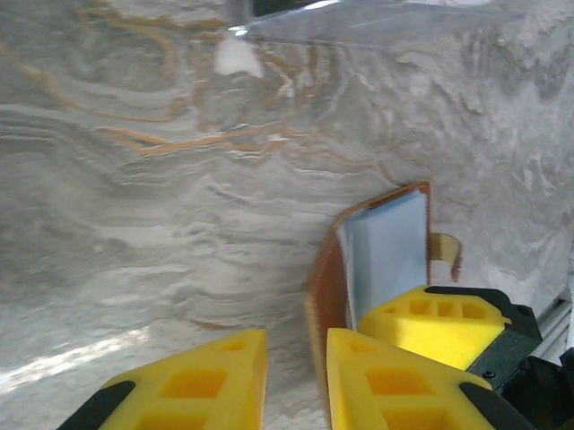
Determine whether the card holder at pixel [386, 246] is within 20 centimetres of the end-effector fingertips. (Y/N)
Y
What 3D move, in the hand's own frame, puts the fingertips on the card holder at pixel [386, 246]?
right by 5.1 centimetres, down by 3.0 centimetres, forward by 10.4 centimetres
